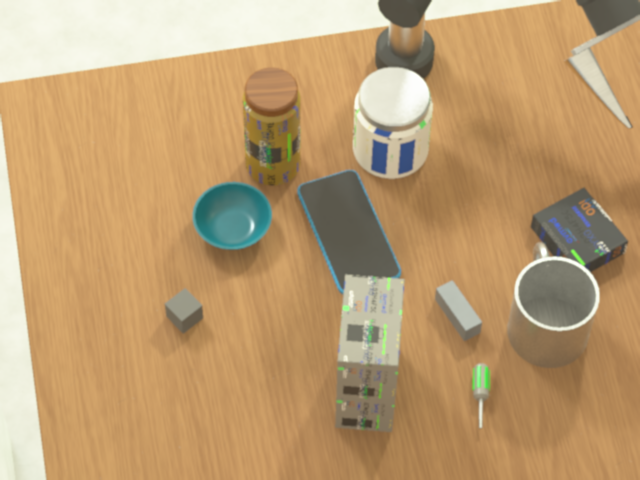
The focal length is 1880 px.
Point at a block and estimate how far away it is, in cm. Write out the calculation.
Location: (184, 310)
Opposite edges: (171, 298), (196, 323)
Size in pixels = sqrt((196 - 171)^2 + (323 - 298)^2) = 35 px
Physical size: about 3.8 cm
Depth = focal length * physical size / size in pixels = 1880 * 3.8 / 35 = 204.1 cm
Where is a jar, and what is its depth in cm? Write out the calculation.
Location: (392, 122)
Opposite edges: (387, 177), (397, 68)
Size in pixels = sqrt((397 - 387)^2 + (177 - 68)^2) = 109 px
Physical size: about 12.7 cm
Depth = focal length * physical size / size in pixels = 1880 * 12.7 / 109 = 219.0 cm
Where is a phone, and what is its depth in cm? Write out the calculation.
Location: (347, 228)
Opposite edges: (319, 244), (378, 219)
Size in pixels = sqrt((378 - 319)^2 + (244 - 219)^2) = 64 px
Physical size: about 7.3 cm
Depth = focal length * physical size / size in pixels = 1880 * 7.3 / 64 = 214.4 cm
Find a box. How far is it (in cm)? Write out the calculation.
Location: (369, 353)
Opposite edges: (338, 351), (398, 355)
Size in pixels = sqrt((398 - 338)^2 + (355 - 351)^2) = 60 px
Physical size: about 5.9 cm
Depth = focal length * physical size / size in pixels = 1880 * 5.9 / 60 = 184.9 cm
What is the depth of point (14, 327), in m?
3.120
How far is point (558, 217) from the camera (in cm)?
208.9
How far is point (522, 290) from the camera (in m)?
2.023
